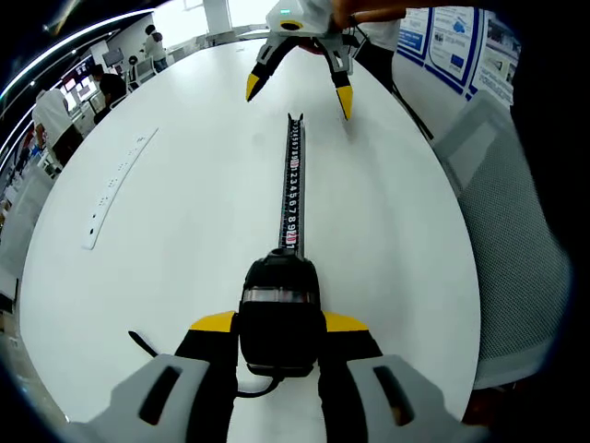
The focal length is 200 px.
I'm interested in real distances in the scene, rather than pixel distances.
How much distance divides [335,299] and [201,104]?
47.7 centimetres

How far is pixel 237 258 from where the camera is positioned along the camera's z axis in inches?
7.36

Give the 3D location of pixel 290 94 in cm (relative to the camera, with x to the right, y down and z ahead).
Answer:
(1.2, -28.9, 36.2)

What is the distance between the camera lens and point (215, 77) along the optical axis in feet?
1.60

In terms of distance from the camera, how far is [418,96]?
1.60 m

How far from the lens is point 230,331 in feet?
0.27

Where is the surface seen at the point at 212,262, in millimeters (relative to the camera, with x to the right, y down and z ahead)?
(-74, 38, 185)

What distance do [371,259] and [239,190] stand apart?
6.65 inches

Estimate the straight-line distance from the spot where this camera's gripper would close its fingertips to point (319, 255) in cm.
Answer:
8.3

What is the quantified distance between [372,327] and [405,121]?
40.6cm

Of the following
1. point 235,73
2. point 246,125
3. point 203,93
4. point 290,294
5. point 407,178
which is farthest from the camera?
point 235,73

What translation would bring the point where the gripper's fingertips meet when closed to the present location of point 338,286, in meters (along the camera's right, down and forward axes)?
(0.046, -0.001, 0.056)

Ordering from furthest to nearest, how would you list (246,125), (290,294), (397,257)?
(246,125) > (397,257) > (290,294)

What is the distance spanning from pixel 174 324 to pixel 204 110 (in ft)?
1.34

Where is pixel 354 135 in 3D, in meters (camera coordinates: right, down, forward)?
(0.114, -0.148, 0.282)

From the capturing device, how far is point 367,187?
22.7 cm

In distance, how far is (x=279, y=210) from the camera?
0.21 meters

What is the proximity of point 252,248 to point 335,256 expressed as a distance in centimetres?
8.3

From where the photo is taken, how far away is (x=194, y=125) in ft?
1.04

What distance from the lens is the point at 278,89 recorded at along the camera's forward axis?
0.38m

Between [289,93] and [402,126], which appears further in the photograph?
[289,93]

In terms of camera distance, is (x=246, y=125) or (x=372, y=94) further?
(x=372, y=94)

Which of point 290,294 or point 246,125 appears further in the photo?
point 246,125

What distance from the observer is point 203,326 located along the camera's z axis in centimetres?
8.2

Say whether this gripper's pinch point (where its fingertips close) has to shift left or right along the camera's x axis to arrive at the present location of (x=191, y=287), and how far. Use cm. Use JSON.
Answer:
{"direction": "left", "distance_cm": 9.8}

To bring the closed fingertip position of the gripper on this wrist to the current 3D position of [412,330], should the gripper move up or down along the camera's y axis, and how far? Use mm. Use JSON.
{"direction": "down", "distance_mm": 48}

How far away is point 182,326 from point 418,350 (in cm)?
24.0
